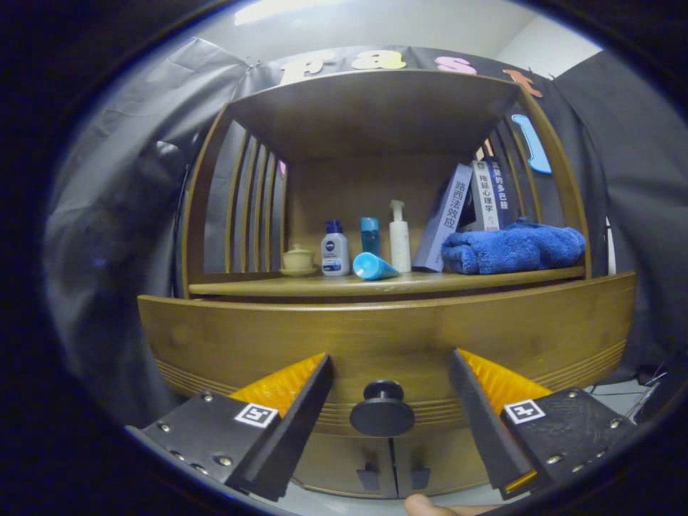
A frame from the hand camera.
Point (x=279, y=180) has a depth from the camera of 62 cm.
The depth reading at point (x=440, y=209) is 45 cm.
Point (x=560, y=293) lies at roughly 13 cm from the camera.
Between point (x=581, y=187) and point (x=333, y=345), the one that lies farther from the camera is point (x=581, y=187).
